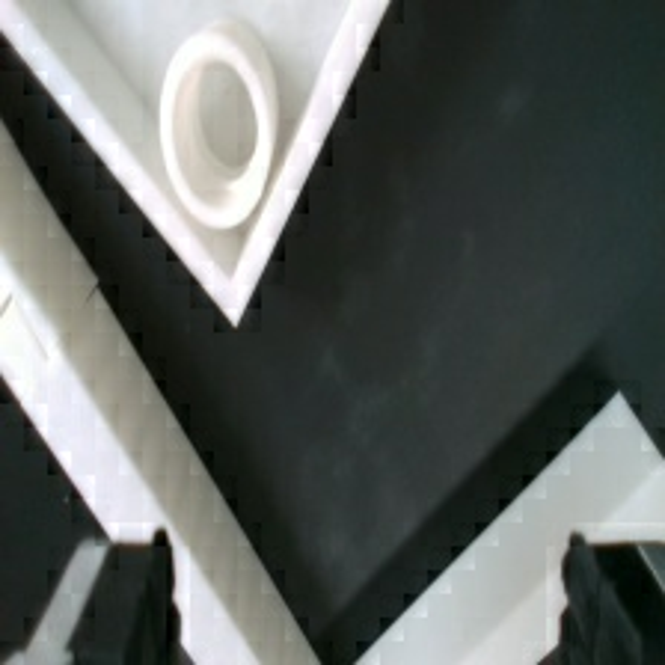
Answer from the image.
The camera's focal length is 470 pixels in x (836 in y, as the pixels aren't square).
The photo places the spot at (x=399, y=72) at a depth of 165 millimetres.
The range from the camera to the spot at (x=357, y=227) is 177 millimetres.
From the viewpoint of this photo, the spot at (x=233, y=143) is 162 millimetres away.
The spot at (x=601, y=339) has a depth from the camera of 188 millimetres.
